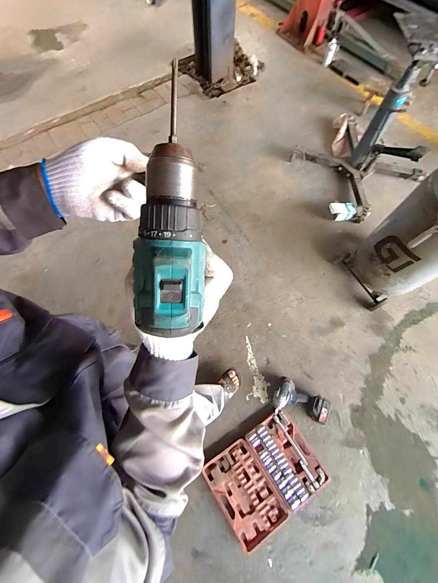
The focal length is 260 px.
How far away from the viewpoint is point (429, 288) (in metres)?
1.611

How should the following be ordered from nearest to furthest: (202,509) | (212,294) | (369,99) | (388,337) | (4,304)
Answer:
1. (212,294)
2. (4,304)
3. (202,509)
4. (388,337)
5. (369,99)

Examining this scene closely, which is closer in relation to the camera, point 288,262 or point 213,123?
point 288,262

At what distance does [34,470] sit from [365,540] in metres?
1.679

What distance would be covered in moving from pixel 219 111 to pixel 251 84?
16.59 inches

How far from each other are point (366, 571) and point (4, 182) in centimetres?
180.8

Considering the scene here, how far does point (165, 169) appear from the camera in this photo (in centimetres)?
18.1

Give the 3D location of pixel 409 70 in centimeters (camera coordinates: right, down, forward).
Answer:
(100.4, -116.6, 138.9)

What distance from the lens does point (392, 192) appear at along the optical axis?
1.923m

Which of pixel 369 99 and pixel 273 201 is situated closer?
pixel 273 201

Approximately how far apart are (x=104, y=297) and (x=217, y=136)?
1.519 metres

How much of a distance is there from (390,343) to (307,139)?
5.281 feet

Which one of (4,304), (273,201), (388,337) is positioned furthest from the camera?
(273,201)

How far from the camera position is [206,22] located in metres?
2.031

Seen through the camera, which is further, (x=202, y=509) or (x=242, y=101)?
(x=242, y=101)

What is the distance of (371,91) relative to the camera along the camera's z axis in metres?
2.093

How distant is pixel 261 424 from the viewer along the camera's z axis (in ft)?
4.372

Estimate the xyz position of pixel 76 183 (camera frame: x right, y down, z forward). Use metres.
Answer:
(-0.166, -0.126, 0.308)

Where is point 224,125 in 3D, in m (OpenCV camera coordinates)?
(0.043, -1.336, 2.122)

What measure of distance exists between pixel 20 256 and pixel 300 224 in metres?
1.811

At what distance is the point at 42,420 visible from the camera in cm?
25.6

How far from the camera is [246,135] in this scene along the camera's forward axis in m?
2.077

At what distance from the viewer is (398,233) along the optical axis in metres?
1.188
